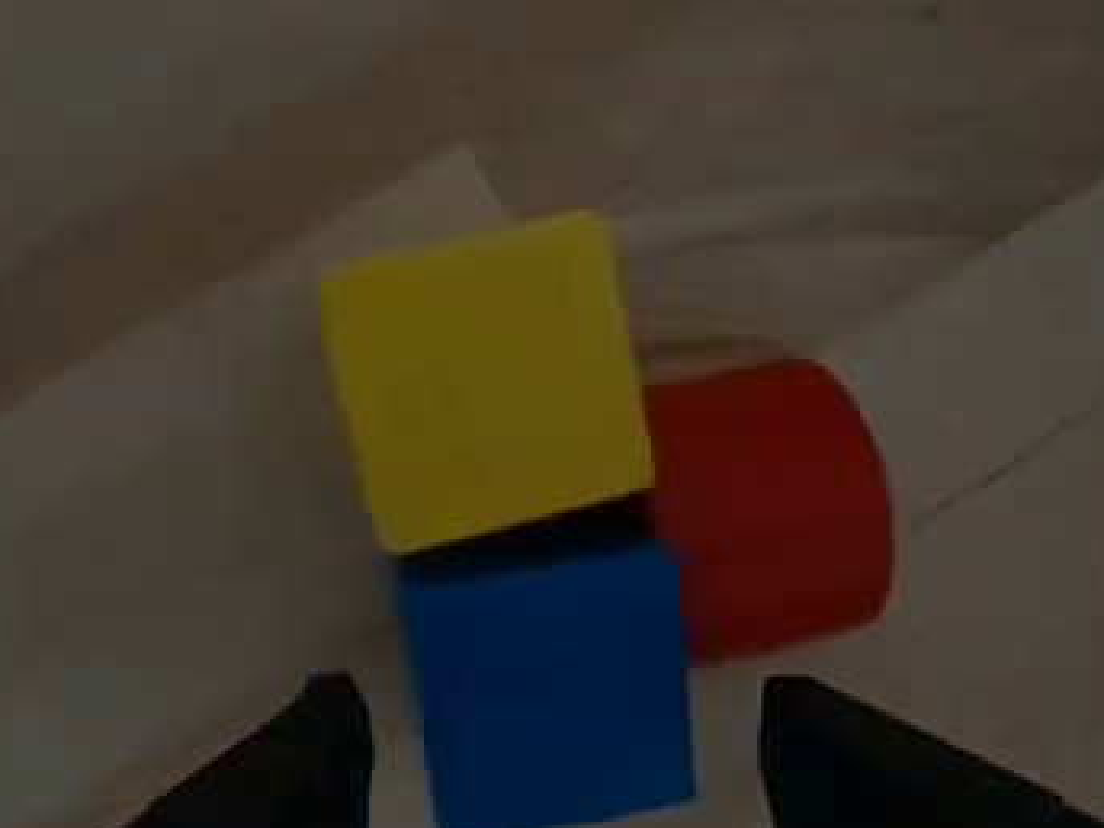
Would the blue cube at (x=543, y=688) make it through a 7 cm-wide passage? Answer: yep
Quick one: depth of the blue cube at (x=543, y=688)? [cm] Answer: I'd say 11.2 cm.
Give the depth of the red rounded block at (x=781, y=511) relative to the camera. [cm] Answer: 12.2 cm, roughly.
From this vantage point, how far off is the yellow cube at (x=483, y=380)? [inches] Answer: Roughly 4.1 in.
